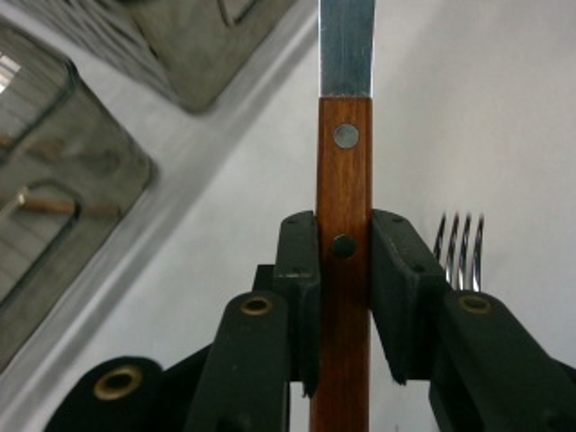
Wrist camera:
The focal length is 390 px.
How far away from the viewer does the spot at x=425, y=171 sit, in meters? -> 0.19 m from the camera.
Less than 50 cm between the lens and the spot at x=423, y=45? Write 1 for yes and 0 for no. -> 1
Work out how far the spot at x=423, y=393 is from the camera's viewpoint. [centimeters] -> Somewhere near 16 cm.
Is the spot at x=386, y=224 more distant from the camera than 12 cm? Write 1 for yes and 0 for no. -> 0
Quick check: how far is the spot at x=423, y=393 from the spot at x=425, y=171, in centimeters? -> They're about 10 cm apart.
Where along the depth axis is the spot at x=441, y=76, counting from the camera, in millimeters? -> Around 204 mm.
